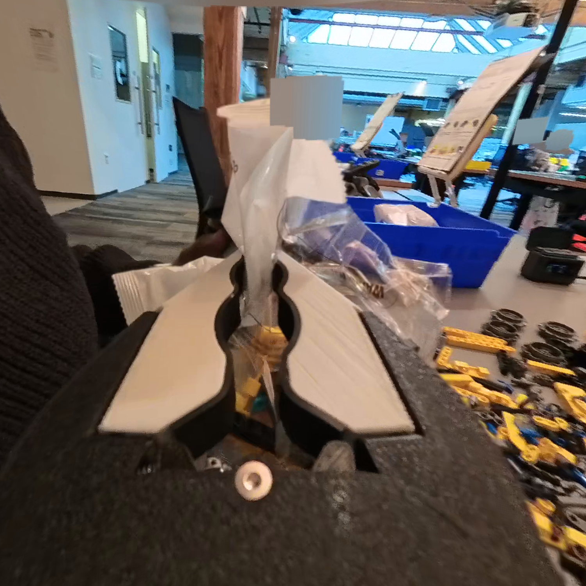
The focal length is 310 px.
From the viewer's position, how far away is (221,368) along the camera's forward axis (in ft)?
0.25

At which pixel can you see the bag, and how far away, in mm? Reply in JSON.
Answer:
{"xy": [309, 167], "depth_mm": 110}

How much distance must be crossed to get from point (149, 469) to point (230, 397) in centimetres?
2.1

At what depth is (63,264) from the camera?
0.21 metres

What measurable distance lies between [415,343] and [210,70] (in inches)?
76.55

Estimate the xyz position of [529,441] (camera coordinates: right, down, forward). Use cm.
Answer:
(18.1, 11.5, 27.1)

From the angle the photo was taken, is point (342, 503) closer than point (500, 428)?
Yes

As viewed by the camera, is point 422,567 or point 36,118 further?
point 36,118

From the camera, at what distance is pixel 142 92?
4455mm

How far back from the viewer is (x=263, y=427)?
208mm

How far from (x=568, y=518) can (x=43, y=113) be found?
464.8cm

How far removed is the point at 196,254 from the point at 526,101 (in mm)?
1745

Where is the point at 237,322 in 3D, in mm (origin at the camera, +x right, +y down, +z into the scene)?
(-20, 10, 109)

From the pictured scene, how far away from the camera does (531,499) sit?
230mm

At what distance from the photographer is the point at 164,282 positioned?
17.9 cm

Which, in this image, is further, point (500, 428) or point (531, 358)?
point (531, 358)

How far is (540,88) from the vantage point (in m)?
1.39

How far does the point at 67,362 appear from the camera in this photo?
19.0cm
